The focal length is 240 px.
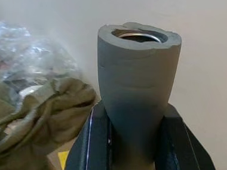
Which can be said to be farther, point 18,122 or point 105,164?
point 18,122

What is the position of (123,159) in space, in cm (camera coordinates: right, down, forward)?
(0.4, 2.6, 8.8)

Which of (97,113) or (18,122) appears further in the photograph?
(18,122)

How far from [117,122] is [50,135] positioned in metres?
0.793

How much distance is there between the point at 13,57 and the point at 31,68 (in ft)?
0.397

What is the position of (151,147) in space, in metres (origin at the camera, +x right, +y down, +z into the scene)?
(0.014, 0.023, 0.089)

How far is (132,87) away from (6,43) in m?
1.107

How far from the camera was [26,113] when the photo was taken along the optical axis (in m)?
0.767

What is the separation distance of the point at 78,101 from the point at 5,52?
1.365ft

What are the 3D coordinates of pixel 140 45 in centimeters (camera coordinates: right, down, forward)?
(0.8, -1.1, 6.7)

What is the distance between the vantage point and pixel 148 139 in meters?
0.085

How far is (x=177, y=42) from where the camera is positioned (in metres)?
0.073

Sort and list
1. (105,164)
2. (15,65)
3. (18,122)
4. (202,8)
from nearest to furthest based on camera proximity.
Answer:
(105,164)
(202,8)
(18,122)
(15,65)

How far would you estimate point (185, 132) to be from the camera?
0.080 metres

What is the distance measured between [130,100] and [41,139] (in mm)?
789

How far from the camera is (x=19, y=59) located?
3.137 feet

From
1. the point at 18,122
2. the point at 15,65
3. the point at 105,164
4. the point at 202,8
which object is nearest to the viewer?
the point at 105,164

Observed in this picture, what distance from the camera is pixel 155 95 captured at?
75mm

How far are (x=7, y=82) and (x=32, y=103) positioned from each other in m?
0.227

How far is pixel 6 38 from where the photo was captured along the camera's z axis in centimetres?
107.2

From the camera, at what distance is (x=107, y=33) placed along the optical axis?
0.077 metres

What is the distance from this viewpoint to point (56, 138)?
2.756 feet
